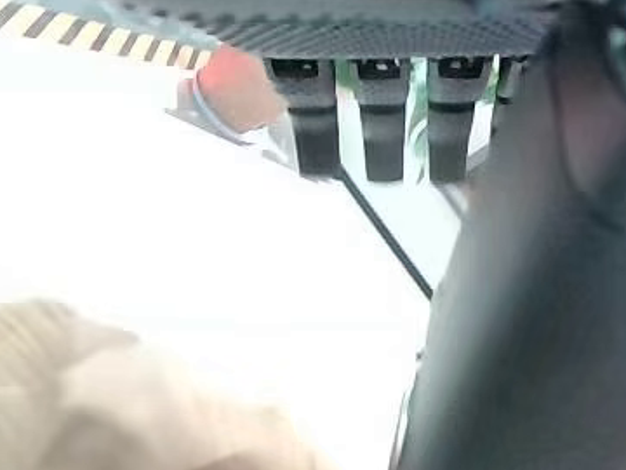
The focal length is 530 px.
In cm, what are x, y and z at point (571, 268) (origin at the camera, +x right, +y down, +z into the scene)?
(2.6, 0.4, 5.0)

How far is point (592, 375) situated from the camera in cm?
5.6

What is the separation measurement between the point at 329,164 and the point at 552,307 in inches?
4.83

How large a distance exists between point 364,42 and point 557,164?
0.04m

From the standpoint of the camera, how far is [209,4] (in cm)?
6.4

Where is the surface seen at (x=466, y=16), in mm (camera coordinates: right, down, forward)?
(18, -26, 59)

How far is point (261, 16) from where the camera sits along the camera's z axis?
0.07 meters

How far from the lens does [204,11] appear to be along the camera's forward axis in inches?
2.62

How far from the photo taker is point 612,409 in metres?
0.06

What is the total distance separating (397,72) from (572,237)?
0.09m

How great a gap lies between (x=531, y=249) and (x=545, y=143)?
0.44 inches

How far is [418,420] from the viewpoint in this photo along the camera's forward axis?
0.08m

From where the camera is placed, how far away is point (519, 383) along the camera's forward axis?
62 millimetres

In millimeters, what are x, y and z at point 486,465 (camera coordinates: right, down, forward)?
(24, 32, 73)

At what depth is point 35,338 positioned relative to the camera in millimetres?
160

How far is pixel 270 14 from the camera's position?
0.07m
